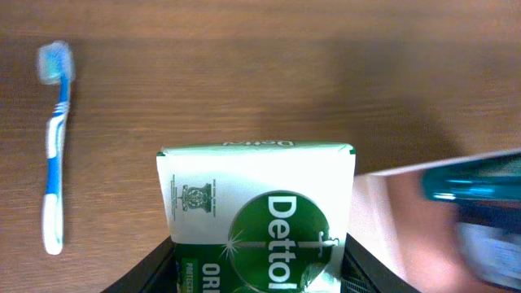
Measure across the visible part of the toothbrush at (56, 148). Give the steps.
Real size ≈ 19.2 cm
Edges: (56, 41), (56, 254)
Size in the image = 254 − 41 = 213 px
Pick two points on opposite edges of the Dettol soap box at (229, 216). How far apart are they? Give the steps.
Real size ≈ 5.0 cm
Edges: (166, 216), (348, 216)
Size in the image = 348 − 166 = 182 px
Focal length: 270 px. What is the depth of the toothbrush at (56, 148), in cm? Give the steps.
Depth = focal length × real size ÷ size in the image = 270 × 19.2 ÷ 213 = 24.3 cm
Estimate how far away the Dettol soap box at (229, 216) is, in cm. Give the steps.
Depth = focal length × real size ÷ size in the image = 270 × 5.0 ÷ 182 = 7.4 cm
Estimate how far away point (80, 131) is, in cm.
24.6
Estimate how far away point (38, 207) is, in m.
0.228
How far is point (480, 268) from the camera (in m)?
0.257
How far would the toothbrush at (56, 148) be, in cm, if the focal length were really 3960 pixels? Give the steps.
Depth = focal length × real size ÷ size in the image = 3960 × 19.2 ÷ 213 = 357.0 cm
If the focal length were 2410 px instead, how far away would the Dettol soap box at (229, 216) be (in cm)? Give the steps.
Depth = focal length × real size ÷ size in the image = 2410 × 5.0 ÷ 182 = 66.2 cm
